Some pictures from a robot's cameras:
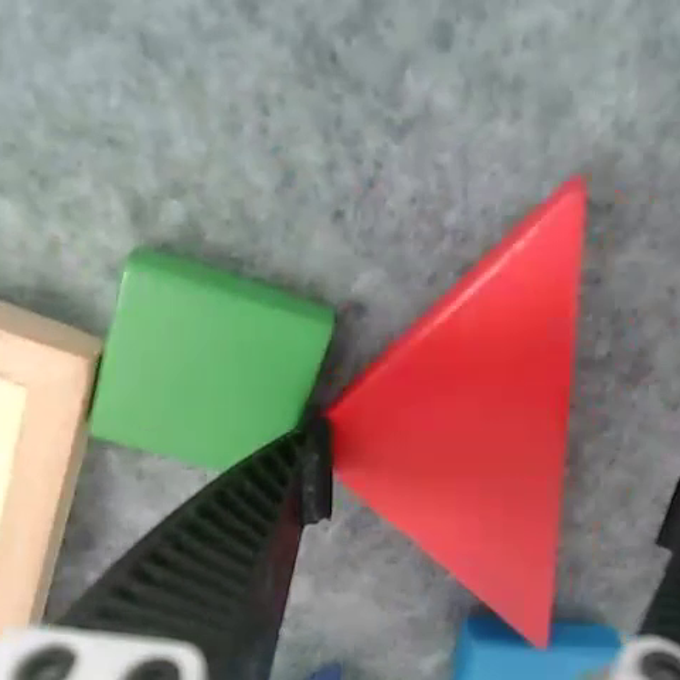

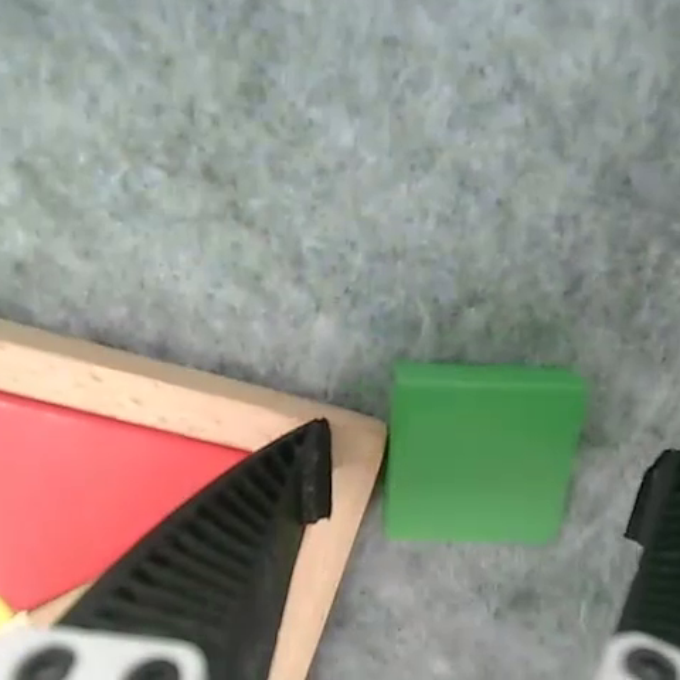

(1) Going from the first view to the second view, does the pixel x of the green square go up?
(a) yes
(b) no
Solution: a
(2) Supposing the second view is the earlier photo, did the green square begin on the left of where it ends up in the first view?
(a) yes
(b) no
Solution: b
